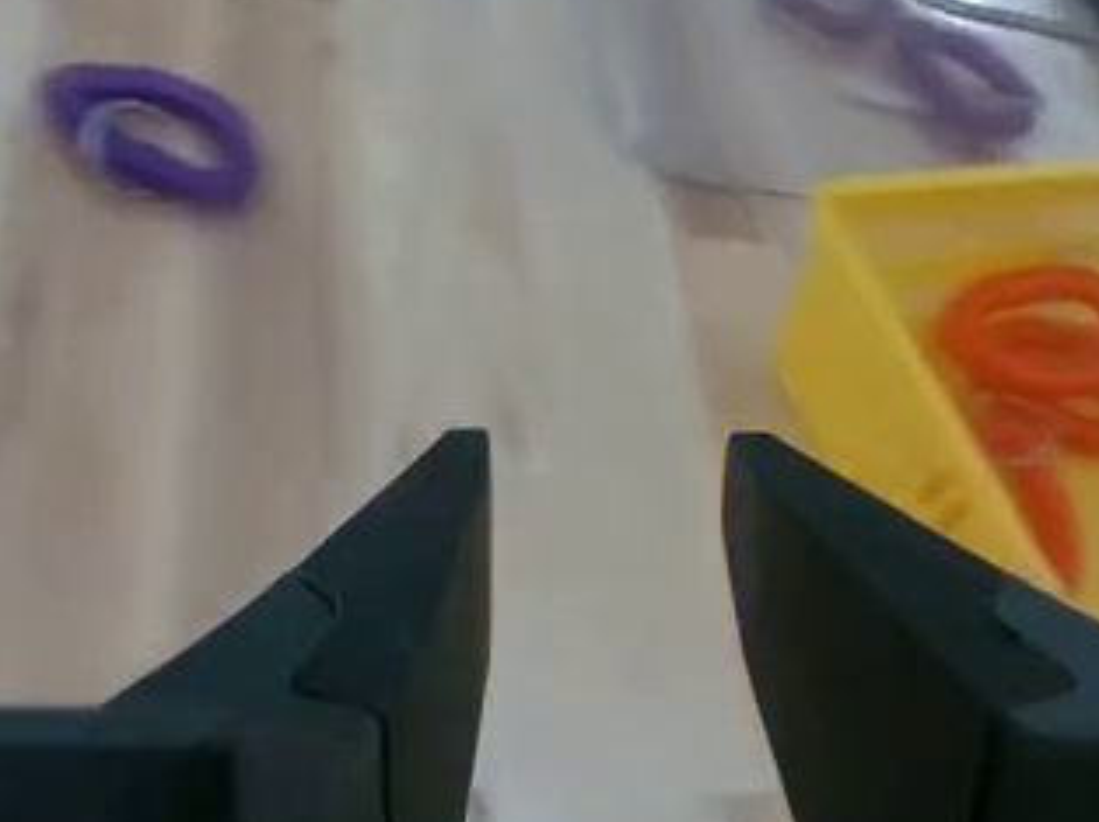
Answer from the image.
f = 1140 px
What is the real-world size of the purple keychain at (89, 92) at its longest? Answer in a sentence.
The true length of the purple keychain at (89, 92), not its pixel size, is 0.056 m.
